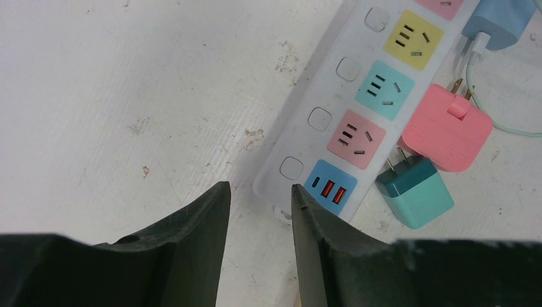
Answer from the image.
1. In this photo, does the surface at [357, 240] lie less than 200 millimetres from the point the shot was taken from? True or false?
true
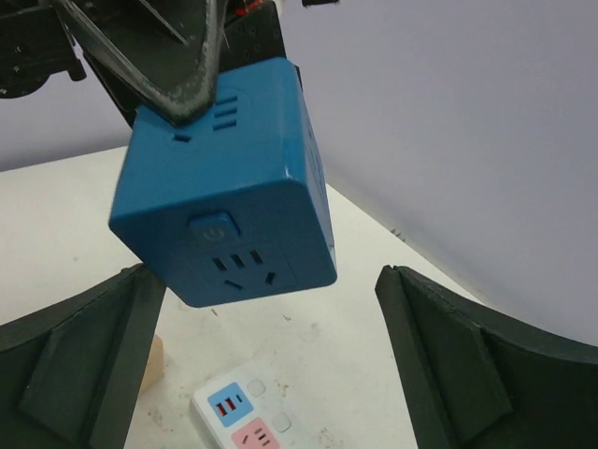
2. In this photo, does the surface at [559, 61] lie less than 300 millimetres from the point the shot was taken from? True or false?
false
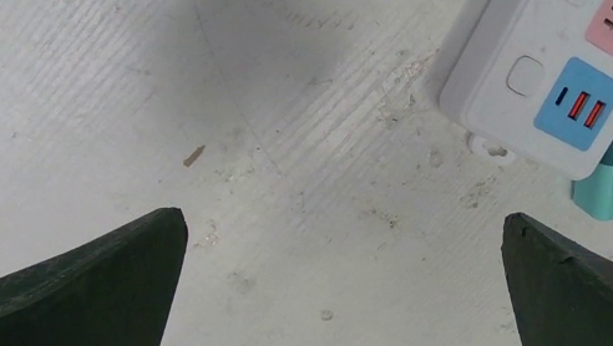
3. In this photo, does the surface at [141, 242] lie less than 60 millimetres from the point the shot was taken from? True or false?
false
